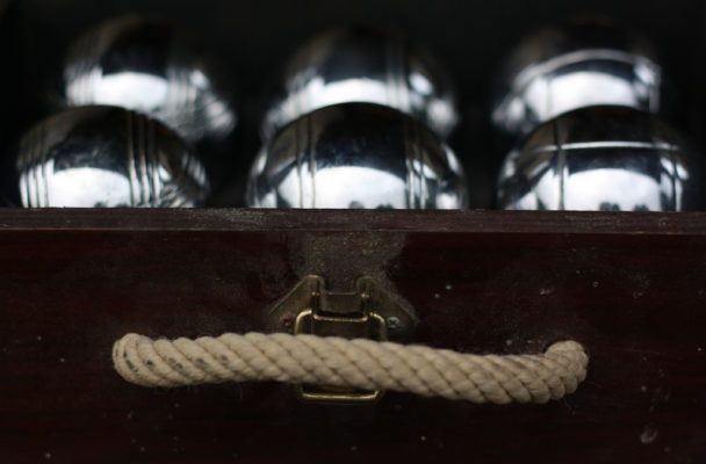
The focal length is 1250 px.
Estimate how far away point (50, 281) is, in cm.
36.8
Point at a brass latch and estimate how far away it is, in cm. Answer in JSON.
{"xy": [341, 323], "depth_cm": 37.0}
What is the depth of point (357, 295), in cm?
36.9
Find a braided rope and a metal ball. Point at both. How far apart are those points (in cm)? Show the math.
Braided rope: pixel (350, 364), depth ~ 35.0 cm
Metal ball: pixel (358, 164), depth ~ 41.7 cm
Difference in the image plane ~ 6.0 cm
Depth difference = 41.7 - 35.0 = 6.7 cm
Straight-line distance = sqrt(difference in the image plane**2 + depth difference**2) = sqrt(6.0**2 + 6.7**2) = 9.0 cm
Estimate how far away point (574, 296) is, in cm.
37.2
